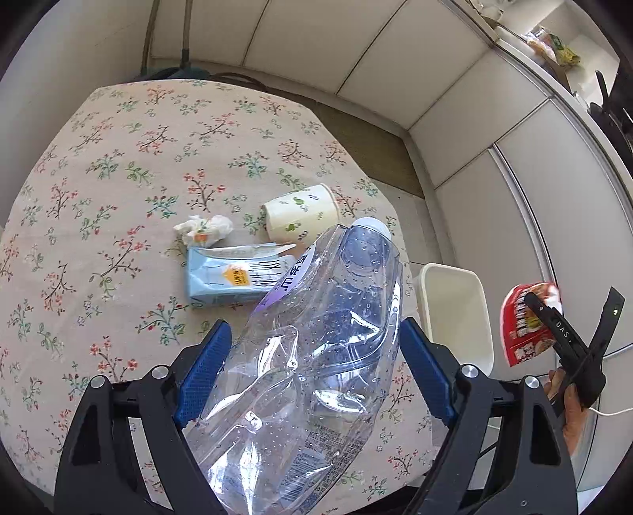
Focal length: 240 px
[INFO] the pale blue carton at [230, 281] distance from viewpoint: 8.1in
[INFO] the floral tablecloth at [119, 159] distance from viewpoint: 8.3in
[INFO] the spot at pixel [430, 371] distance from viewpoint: 3.1in
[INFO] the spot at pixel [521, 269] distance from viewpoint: 20.0in
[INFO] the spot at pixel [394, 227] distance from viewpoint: 14.7in
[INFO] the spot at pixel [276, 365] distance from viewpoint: 3.9in
